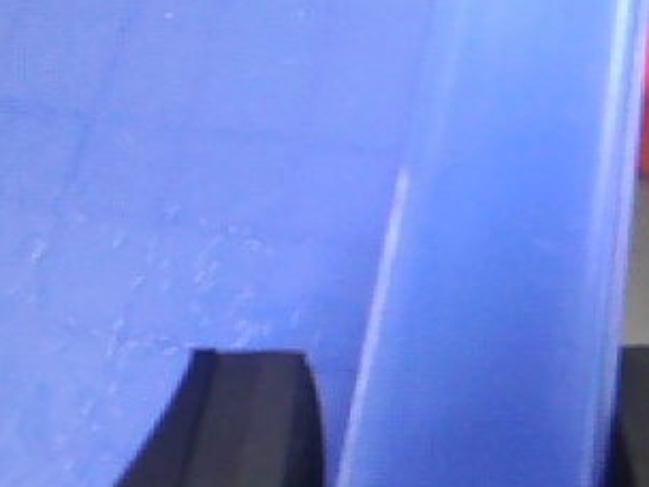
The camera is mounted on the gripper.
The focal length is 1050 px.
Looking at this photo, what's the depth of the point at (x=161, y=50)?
Maybe 30.6 centimeters.
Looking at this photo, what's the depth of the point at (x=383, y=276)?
Maybe 10.2 centimeters.
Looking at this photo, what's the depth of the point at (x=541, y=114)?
Maybe 10.5 centimeters.
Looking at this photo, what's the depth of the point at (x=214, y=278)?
Maybe 28.5 centimeters.
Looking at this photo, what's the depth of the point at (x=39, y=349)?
Maybe 28.4 centimeters.
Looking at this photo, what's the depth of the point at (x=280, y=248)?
Maybe 28.7 centimeters.
